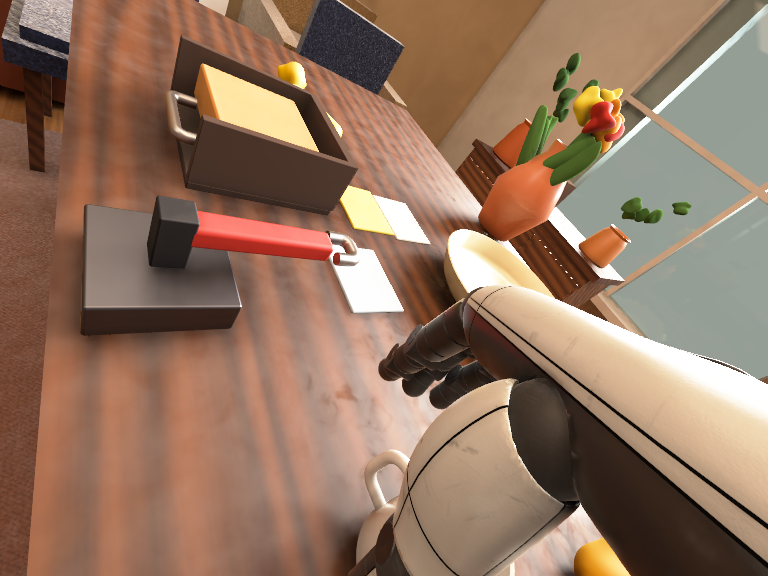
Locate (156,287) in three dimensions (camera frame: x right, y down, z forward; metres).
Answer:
(-0.199, 0.000, 0.306)

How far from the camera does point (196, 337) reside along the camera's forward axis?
33.9 centimetres

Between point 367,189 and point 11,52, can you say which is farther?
point 11,52

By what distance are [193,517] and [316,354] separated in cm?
18.6

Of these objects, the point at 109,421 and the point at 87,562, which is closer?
the point at 87,562

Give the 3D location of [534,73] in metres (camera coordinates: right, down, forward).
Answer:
(1.352, -1.926, 3.132)

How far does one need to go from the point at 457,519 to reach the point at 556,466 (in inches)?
1.22

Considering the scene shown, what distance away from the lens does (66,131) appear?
1.345 feet

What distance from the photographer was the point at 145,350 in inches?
12.06

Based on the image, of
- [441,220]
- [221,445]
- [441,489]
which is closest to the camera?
[441,489]

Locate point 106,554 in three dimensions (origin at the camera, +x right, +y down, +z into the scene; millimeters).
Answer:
(-174, 167, 219)

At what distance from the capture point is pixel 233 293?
34.6cm

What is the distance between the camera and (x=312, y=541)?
284 mm

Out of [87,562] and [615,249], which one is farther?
[615,249]

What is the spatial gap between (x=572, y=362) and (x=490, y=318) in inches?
1.81

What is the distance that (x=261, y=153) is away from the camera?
45.9cm

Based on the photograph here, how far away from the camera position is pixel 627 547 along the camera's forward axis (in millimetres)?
68

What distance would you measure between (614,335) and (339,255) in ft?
1.10

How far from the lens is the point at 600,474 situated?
75 millimetres

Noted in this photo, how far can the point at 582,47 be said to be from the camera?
283.6 centimetres

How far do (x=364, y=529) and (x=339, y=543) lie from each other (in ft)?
0.07

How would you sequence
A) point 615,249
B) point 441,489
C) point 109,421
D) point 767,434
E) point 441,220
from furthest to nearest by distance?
point 615,249
point 441,220
point 109,421
point 441,489
point 767,434

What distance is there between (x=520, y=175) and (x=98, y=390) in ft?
3.01
